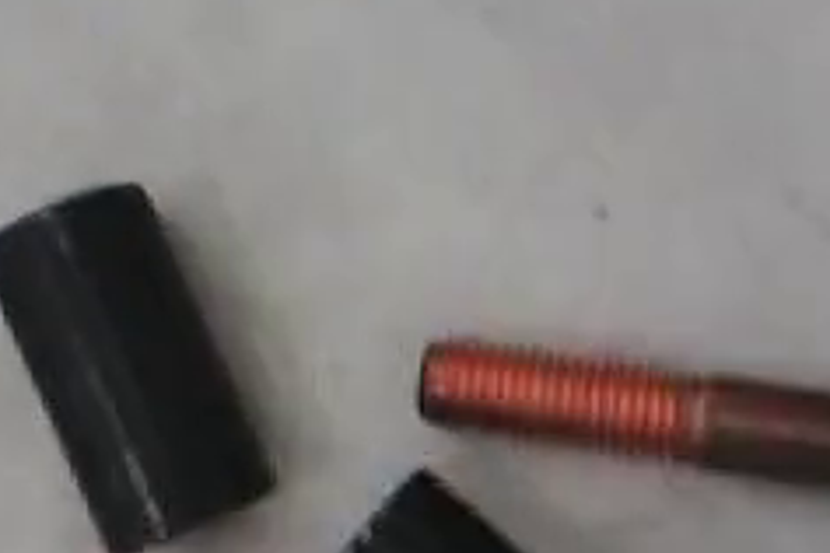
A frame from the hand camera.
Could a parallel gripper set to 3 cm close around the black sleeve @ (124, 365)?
Yes
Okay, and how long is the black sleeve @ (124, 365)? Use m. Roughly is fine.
0.03 m
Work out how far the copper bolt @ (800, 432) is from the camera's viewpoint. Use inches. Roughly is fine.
6 in
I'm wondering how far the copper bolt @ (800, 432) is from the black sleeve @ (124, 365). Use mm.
62 mm
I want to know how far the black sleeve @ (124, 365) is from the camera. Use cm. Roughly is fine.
15 cm
